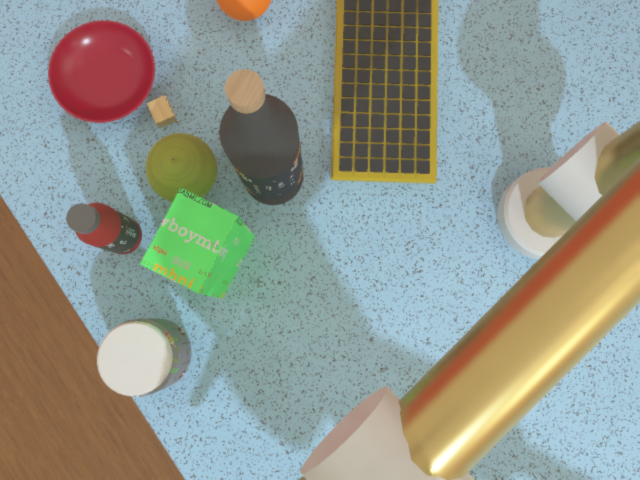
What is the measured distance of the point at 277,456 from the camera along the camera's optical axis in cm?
74.6

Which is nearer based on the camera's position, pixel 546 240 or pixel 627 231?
pixel 627 231

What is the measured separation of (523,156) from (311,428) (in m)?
0.42

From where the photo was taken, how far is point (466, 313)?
2.515 ft

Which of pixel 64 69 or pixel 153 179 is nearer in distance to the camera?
pixel 153 179

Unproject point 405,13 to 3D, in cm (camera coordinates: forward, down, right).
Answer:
(79.7, -28.7, 10.8)

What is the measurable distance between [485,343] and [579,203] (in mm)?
248

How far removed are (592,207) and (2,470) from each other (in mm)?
1700

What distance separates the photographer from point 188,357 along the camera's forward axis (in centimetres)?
73.9

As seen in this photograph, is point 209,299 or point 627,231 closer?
point 627,231

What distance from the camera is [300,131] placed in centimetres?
79.5

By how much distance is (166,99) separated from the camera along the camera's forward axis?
780 mm

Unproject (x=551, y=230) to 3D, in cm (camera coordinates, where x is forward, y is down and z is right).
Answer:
(70.6, -1.1, 25.9)

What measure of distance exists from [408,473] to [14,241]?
1596 mm

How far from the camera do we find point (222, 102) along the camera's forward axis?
800 millimetres

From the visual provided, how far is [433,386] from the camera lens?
409 mm

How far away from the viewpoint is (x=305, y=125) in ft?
2.61
